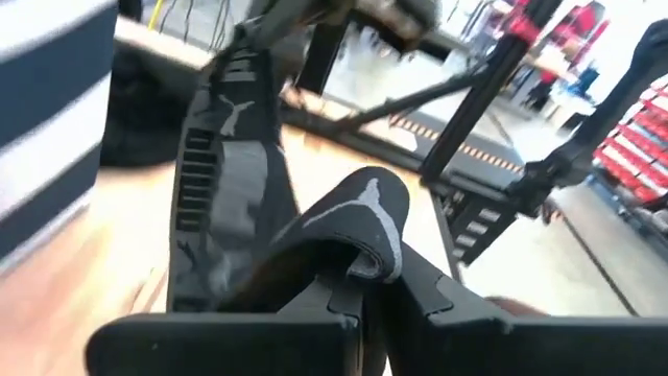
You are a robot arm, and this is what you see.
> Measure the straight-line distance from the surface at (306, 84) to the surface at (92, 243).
908 mm
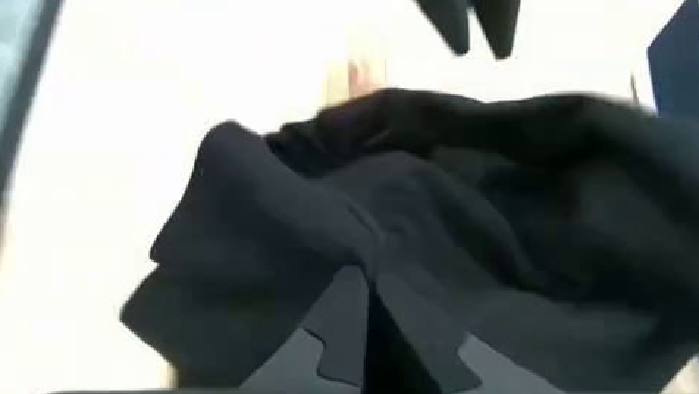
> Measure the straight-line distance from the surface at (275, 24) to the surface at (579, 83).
281 mm
